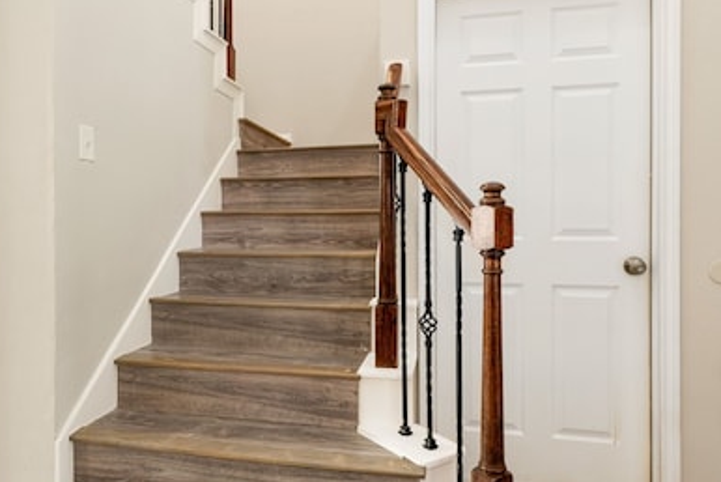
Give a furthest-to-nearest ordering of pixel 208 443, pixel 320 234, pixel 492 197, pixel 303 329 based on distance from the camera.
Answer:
pixel 320 234 → pixel 303 329 → pixel 208 443 → pixel 492 197

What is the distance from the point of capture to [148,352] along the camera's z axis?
7.78 feet

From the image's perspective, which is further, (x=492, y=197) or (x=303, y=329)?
(x=303, y=329)

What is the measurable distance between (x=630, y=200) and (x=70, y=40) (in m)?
2.26

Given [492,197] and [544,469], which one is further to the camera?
[544,469]

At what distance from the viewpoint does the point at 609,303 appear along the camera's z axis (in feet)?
8.22

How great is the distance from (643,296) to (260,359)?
5.16 feet

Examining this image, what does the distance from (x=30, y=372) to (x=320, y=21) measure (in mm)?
3211

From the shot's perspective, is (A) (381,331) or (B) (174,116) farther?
(B) (174,116)

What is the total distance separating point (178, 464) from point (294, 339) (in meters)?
0.63

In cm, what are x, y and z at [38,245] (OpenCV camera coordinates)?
(-112, 2, 191)

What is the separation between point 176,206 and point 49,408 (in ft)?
3.66

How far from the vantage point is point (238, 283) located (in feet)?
8.65

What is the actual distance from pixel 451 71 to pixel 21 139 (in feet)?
5.73

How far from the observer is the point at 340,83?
4.22 meters

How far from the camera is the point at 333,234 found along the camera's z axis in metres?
2.75

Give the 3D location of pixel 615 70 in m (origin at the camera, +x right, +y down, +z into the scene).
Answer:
(1.04, -0.71, 2.45)

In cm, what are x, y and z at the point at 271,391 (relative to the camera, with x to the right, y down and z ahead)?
(-33, 55, 213)

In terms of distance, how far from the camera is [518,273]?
255 centimetres

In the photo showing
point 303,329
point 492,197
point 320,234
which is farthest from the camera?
point 320,234

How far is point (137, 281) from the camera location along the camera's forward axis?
241 cm

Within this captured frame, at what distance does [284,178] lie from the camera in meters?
3.04

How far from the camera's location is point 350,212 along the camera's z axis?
270cm
